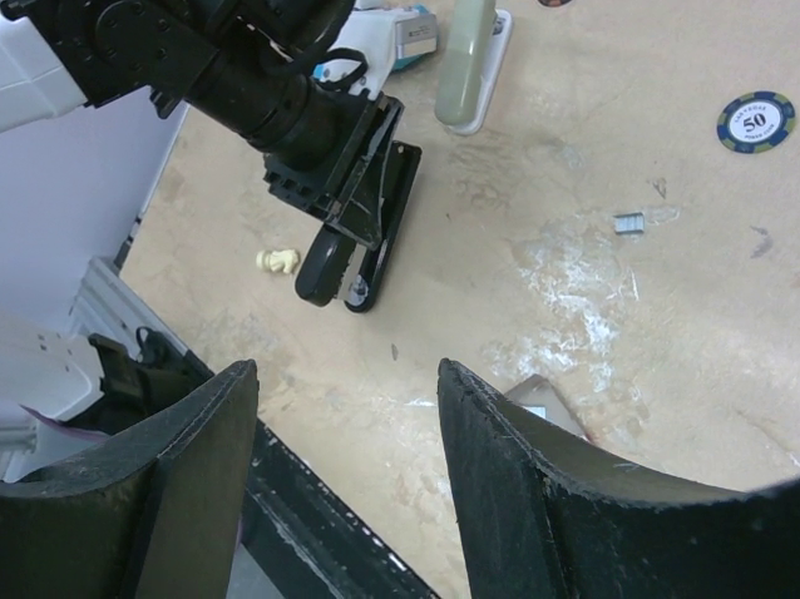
Query: Where is the chip located at [757, 119] left-right relative to the gripper fingers, and how far in mm? No need to be exact.
Result: Right: 263 mm.
Query: What's the approach-axis offset to the chip located at [757, 119] from the fingertips in mm? No need to be exact.
Result: 237 mm.
